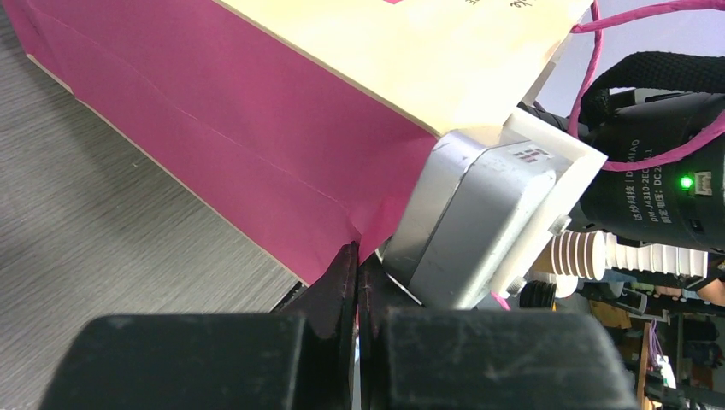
<question>Along the camera's optical axis, how much farther is pixel column 701, row 360 than pixel column 67, row 209? Measure in centimetres.</question>
<answer>265.1</answer>
<question>Along the camera's optical axis, how much farther is pixel column 568, row 251 than pixel column 372, row 259? Measure in centimetres.</question>
<answer>56.4</answer>
<question>Along the camera's optical axis, how much farther is pixel column 631, row 330 than pixel column 83, row 275? Measure in centimetres.</question>
<answer>265.3</answer>
<question>How far back from the lens is pixel column 415, row 154? Measure in centimetres.</question>
<answer>10.0</answer>
<question>I need the actual distance from pixel column 701, row 360 to pixel column 568, row 251, not the on-screen one. Measure in centimetres.</question>
<answer>337.9</answer>
